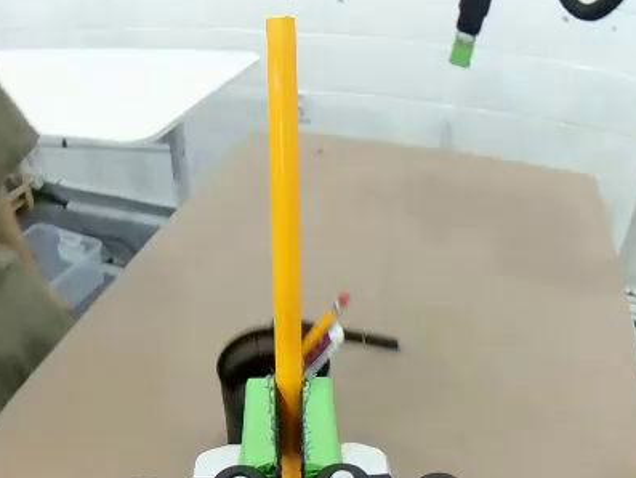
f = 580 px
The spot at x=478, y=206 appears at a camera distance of 0.785 m.
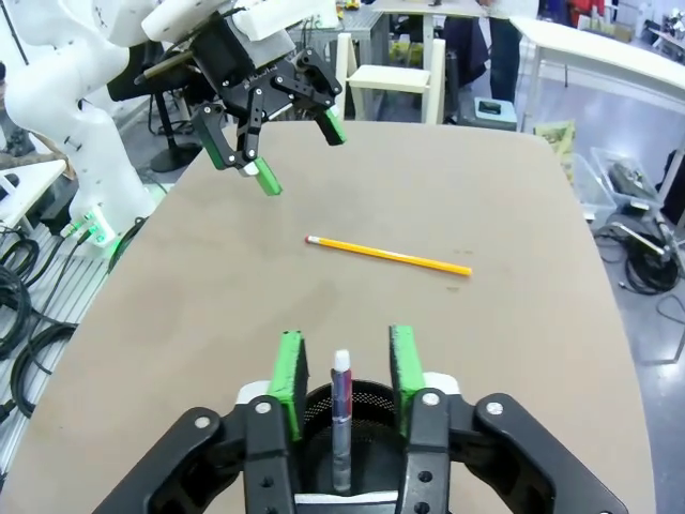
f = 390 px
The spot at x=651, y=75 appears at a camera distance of 1.026 m.
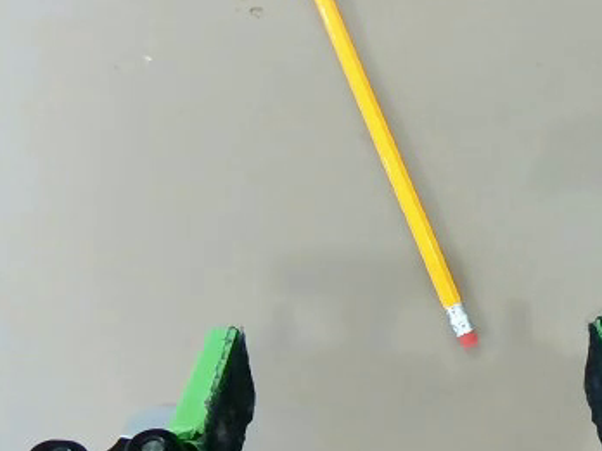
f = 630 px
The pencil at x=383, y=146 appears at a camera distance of 0.241 m.
